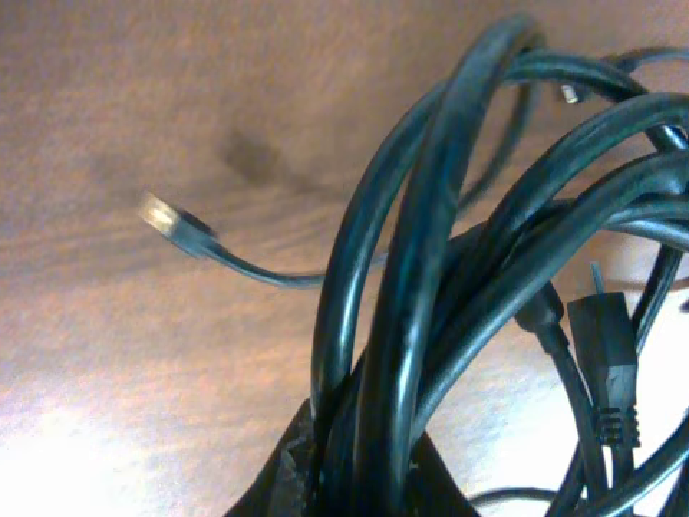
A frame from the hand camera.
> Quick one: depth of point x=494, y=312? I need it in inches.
2.9 inches.
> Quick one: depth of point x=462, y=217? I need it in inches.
10.5 inches.
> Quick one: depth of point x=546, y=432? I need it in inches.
11.0 inches.
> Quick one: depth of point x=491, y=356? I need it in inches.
10.8 inches.
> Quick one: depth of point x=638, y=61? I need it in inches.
10.5 inches.
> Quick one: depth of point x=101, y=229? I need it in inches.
10.0 inches.
